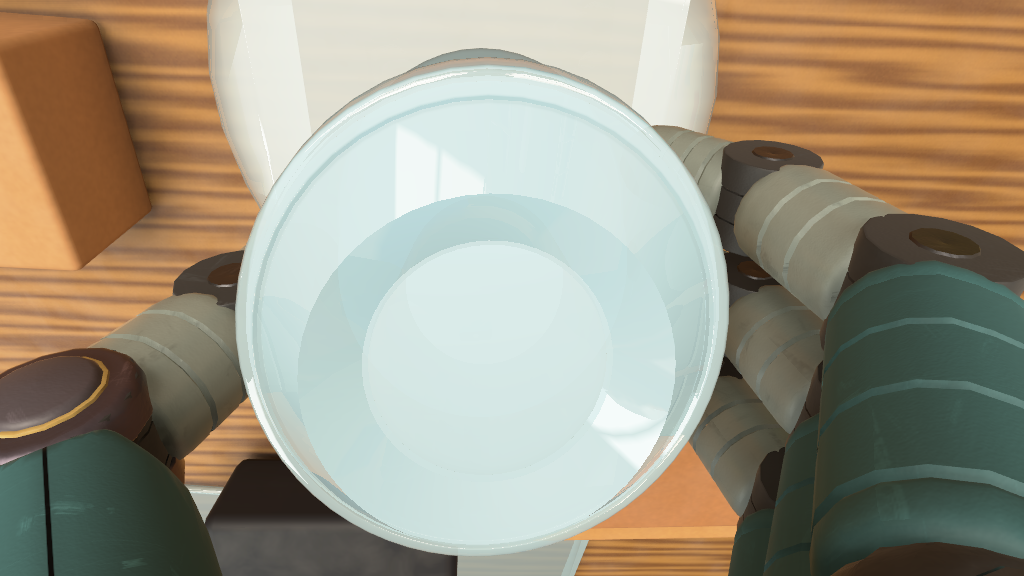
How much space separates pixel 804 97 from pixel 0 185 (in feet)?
1.617

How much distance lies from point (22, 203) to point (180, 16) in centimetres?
14.3

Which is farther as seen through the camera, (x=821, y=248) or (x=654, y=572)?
(x=654, y=572)

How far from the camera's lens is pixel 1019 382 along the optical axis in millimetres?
73

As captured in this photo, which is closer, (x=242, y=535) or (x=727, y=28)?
(x=727, y=28)

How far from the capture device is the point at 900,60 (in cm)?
36.8

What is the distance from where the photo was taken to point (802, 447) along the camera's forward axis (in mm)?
120

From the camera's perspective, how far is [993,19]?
356 millimetres

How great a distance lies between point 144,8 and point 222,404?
12.56 inches

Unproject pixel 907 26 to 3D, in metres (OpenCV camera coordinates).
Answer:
(0.254, -0.168, 0.357)

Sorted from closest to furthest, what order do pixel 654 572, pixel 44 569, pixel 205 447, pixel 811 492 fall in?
pixel 44 569, pixel 811 492, pixel 205 447, pixel 654 572

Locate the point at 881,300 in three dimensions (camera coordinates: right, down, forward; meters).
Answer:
(0.063, 0.002, 0.095)

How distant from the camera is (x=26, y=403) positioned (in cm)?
10.9

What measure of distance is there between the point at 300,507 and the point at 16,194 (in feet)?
1.047

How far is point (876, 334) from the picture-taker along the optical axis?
0.288ft

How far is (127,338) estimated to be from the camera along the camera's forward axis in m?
0.135

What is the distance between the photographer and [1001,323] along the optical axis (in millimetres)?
84

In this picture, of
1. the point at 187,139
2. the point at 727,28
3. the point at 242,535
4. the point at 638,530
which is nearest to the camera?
the point at 727,28

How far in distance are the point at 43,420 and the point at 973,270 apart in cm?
17.6

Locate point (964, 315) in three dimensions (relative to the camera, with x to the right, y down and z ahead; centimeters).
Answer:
(6.9, 0.4, 8.5)

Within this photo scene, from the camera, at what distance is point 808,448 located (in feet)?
0.386

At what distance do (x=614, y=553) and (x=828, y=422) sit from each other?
2.182 ft

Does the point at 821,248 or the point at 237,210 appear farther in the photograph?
the point at 237,210
